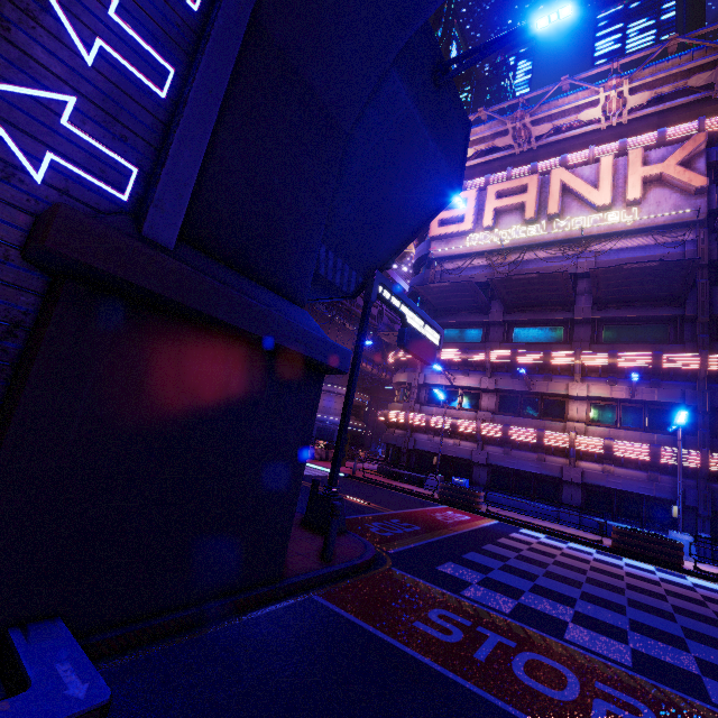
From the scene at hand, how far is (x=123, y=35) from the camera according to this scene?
4055mm

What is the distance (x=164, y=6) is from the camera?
4395 millimetres

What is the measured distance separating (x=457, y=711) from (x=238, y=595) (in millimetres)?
3008

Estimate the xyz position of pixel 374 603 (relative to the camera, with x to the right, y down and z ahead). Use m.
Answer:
(0.25, 4.09, 6.02)

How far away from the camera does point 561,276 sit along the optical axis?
19.1m

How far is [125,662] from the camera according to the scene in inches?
143

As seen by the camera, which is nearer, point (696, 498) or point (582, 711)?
point (582, 711)

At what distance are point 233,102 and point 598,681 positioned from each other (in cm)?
972

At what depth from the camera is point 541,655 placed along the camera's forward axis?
5375 mm

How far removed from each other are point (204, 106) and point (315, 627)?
7082mm

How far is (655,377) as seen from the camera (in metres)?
18.7

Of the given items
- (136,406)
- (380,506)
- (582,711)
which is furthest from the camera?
(380,506)

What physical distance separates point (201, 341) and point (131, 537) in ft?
7.59

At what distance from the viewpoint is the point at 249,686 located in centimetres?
364

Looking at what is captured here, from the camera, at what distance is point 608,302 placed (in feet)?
67.6

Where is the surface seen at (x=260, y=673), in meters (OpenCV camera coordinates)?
(-1.05, 3.37, 3.85)

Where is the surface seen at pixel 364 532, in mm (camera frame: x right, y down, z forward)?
(146, 5002, 10359)

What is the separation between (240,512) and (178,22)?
21.2 ft

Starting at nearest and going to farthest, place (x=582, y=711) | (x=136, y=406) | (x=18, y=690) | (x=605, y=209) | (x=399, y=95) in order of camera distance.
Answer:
(x=18, y=690)
(x=136, y=406)
(x=582, y=711)
(x=399, y=95)
(x=605, y=209)

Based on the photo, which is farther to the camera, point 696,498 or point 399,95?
point 696,498

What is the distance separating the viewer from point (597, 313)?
21.0m

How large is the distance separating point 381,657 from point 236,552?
2331 millimetres
